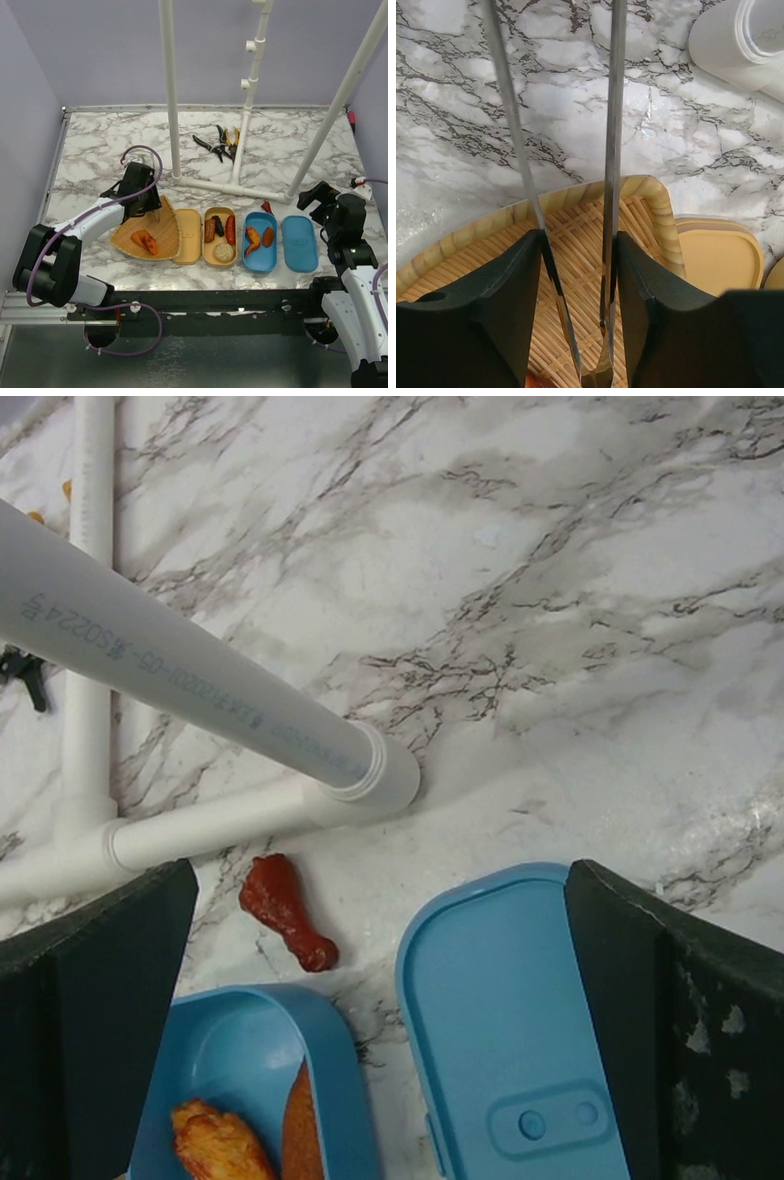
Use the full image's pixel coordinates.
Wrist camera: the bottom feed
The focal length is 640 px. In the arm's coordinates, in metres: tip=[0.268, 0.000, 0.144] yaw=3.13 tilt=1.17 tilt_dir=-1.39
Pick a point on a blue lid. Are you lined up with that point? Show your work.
Blue lid: pixel (512, 1017)
Going straight down, the gripper lands at: (522, 912)
Gap right in the picture: about -0.008 m
Gap up in the picture: about -0.040 m
Picture right, in the arm's axes = (cos(yaw), sin(yaw)) = (cos(3.13), sin(3.13)) = (-1.000, 0.012)
Picture up, in the arm's axes = (-sin(yaw), cos(yaw)) = (-0.012, -1.000)
Move = gap right * picture right + gap up * picture up = -0.008 * (-1.000, 0.012) + (-0.040) * (-0.012, -1.000) = (0.008, 0.040) m
Target = tip + move = (0.268, 0.000) + (0.008, 0.040) = (0.276, 0.040) m
Distance to move = sqrt(0.008^2 + 0.040^2) = 0.041 m
Lined up (within 0.02 m)? 0.041 >= 0.02, so no
